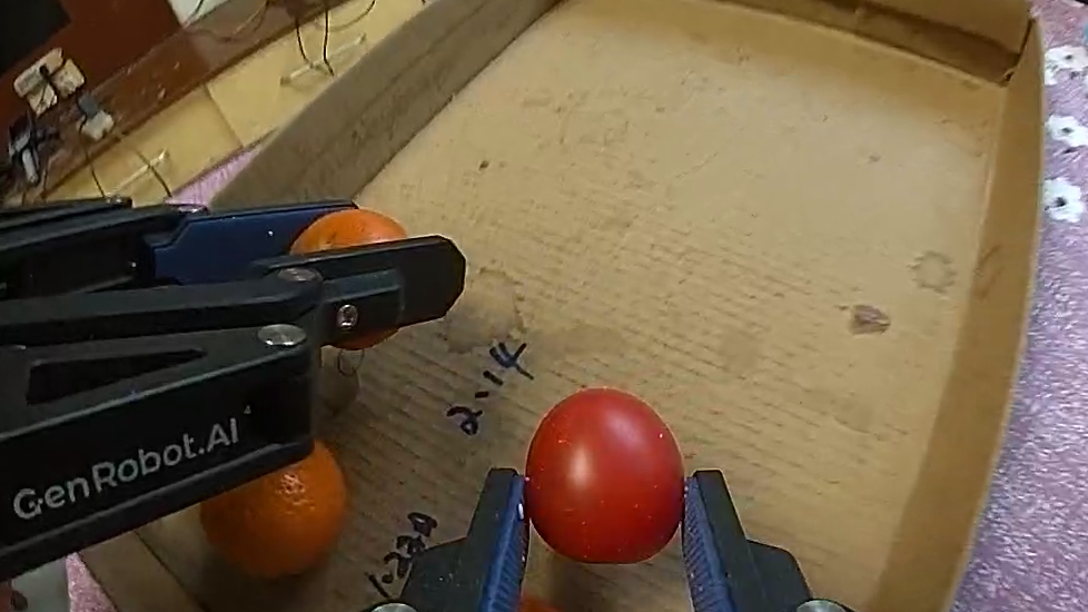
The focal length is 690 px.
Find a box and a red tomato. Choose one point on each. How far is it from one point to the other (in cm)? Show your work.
Box: pixel (733, 171), depth ≈ 20.6 cm
Red tomato: pixel (603, 463), depth ≈ 11.3 cm
Difference across the image ≈ 8.0 cm
Depth difference = 20.6 - 11.3 = 9.3 cm
Distance = sqrt(difference across the image^2 + depth difference^2) = sqrt(8.0^2 + 9.3^2) = 12.3 cm
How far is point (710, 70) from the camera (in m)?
0.24
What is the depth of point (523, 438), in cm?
16.1
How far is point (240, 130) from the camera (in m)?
1.49
